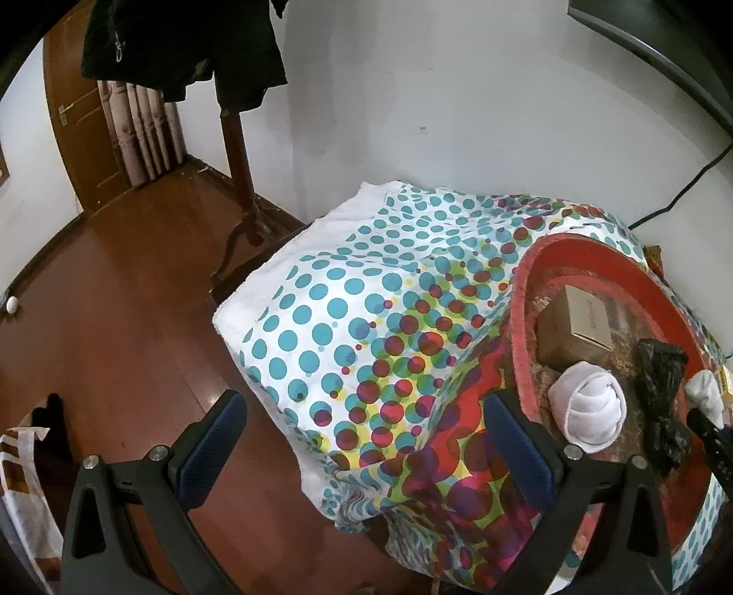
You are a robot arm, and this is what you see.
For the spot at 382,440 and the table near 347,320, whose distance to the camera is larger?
The table near 347,320
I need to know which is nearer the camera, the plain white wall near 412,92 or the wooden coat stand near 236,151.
The plain white wall
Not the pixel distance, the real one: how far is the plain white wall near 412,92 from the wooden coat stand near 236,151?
Approximately 51.0cm
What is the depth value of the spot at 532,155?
Approximately 37.7cm
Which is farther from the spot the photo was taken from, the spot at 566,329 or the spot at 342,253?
The spot at 342,253
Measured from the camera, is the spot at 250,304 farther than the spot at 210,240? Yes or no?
No
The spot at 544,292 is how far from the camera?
Approximately 22.0cm
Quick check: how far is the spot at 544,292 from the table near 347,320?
Approximately 21.1cm
